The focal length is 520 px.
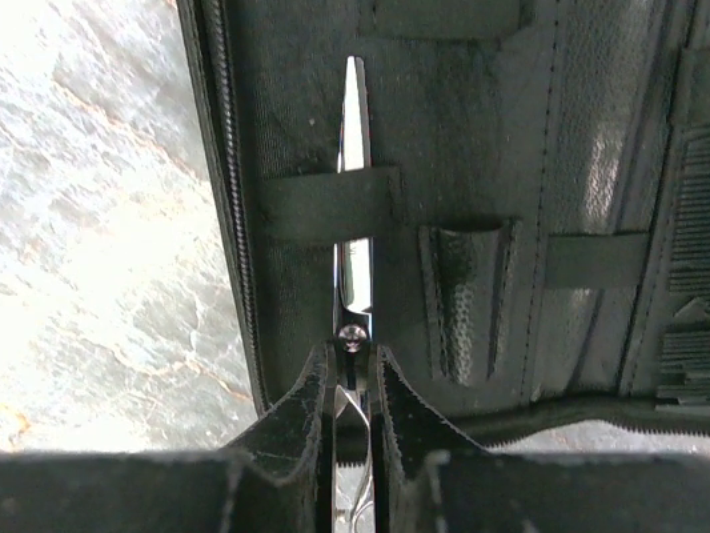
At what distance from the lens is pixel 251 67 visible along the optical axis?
0.12 metres

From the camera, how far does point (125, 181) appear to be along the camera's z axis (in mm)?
141

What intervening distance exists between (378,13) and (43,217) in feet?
0.34

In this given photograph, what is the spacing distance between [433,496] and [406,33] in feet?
0.37

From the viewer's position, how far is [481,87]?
130mm

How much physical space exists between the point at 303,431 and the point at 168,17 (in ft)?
0.33

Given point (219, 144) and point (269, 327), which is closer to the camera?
point (219, 144)

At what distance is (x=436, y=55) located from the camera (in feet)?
0.41

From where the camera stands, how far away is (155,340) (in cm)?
16.3

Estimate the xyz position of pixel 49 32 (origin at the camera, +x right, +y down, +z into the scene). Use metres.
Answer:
(-0.072, -0.055, 0.125)

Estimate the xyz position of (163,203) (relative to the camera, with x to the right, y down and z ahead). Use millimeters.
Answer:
(-53, -17, 145)

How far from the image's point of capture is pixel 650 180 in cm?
14.4

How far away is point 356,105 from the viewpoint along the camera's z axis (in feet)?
0.42

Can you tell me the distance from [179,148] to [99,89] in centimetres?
2.3

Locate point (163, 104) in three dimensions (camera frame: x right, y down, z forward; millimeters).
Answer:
(-49, -41, 134)

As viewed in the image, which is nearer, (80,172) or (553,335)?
(80,172)

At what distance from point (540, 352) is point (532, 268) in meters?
0.03

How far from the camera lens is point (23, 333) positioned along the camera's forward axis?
0.16 m

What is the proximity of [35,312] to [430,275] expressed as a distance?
4.62 inches

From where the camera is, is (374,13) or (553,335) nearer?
(374,13)

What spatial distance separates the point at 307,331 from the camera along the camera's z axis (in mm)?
153

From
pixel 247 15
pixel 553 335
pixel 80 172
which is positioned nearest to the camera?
pixel 247 15

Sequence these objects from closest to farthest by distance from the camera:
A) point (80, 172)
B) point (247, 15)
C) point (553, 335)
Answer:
point (247, 15) → point (80, 172) → point (553, 335)
